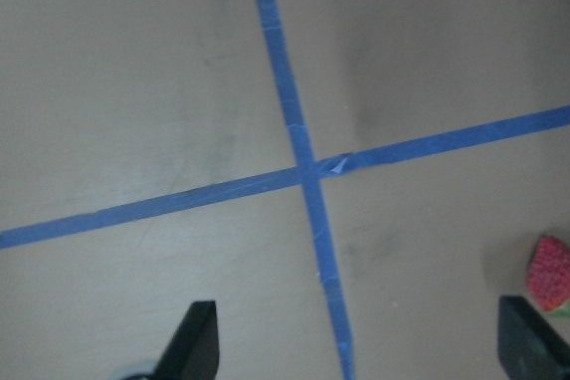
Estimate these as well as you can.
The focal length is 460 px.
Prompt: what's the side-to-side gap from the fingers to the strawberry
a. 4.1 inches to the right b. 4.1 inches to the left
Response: a

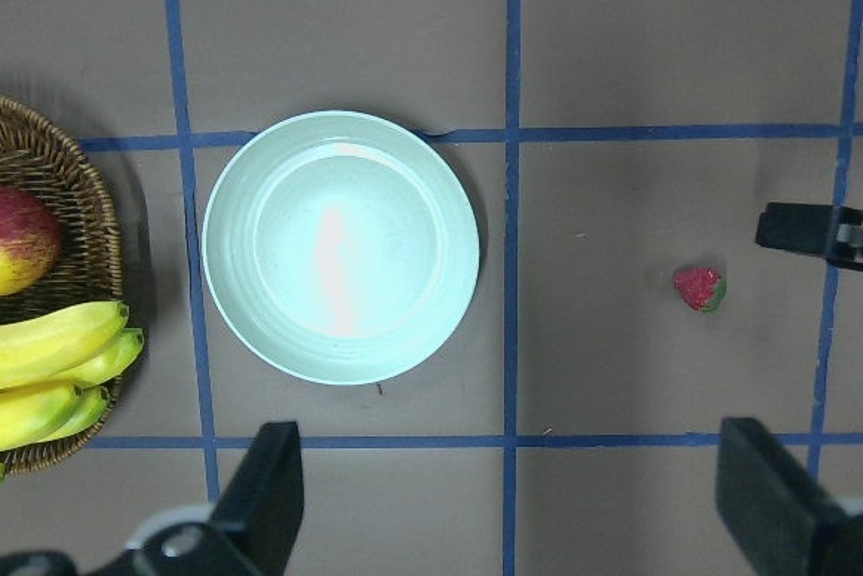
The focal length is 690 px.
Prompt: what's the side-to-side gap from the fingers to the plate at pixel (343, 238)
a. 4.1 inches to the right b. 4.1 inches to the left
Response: b

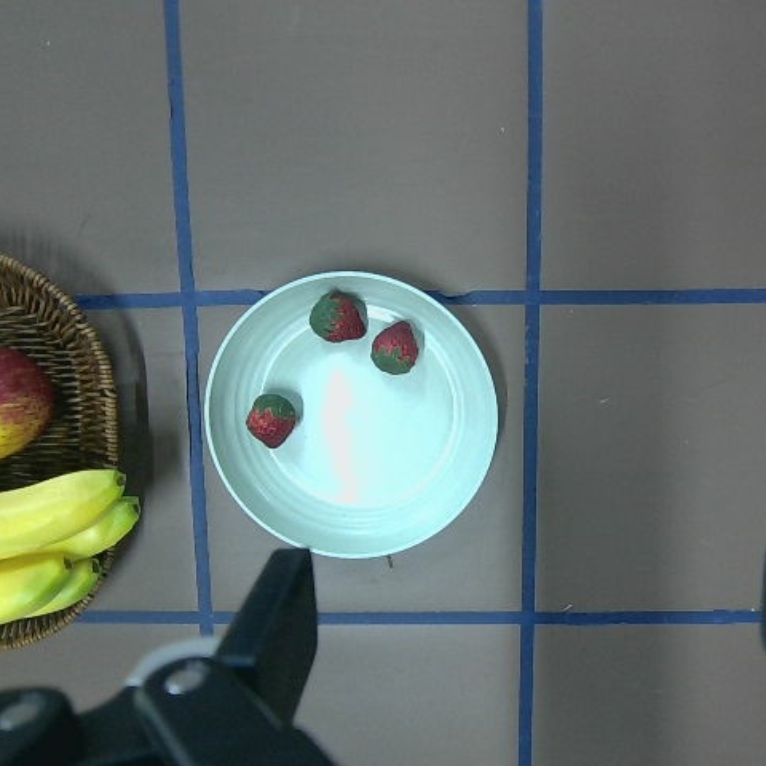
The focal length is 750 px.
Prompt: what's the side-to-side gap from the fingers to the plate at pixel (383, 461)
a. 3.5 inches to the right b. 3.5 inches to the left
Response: b

